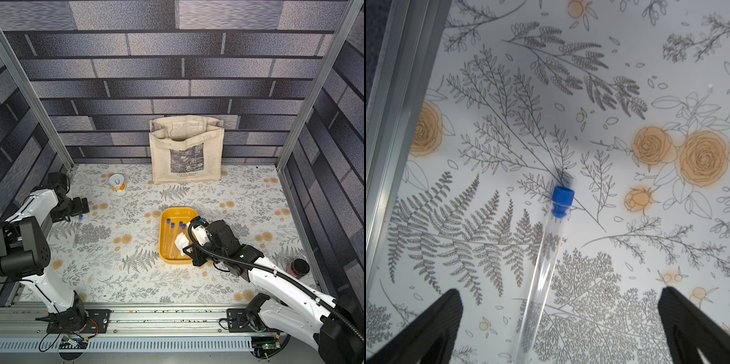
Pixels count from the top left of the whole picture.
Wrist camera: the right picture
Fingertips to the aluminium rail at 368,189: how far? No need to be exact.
21 cm
